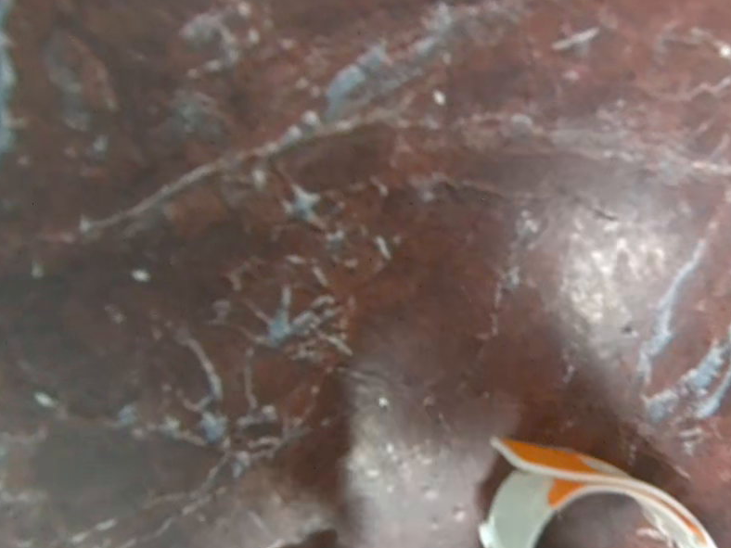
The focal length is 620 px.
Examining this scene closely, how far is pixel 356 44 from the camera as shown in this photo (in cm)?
8.7

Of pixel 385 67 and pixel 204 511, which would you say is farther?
pixel 204 511

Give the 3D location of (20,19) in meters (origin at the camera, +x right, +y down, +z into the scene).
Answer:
(-0.038, -0.027, 0.089)

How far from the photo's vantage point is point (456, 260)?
0.10 meters

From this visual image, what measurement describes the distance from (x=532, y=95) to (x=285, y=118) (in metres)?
0.03

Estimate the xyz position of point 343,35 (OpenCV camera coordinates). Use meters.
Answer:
(-0.002, -0.029, 0.086)

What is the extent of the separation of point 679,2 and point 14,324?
0.333 feet

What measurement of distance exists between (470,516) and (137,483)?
5.4 centimetres

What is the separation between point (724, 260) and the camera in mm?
92

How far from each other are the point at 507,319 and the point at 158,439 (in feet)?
0.19

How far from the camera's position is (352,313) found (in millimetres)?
98

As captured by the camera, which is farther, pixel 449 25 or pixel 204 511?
pixel 204 511

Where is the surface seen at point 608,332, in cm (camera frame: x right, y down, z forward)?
(4.0, 0.9, 9.7)

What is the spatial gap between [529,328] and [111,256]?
0.198 ft

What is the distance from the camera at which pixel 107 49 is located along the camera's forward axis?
0.292ft

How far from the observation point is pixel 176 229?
3.77 inches

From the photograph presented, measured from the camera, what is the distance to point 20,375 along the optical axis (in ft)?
0.34

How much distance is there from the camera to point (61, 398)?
0.344 ft

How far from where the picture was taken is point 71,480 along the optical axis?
0.11 metres

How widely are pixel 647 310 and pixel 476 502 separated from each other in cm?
4.4
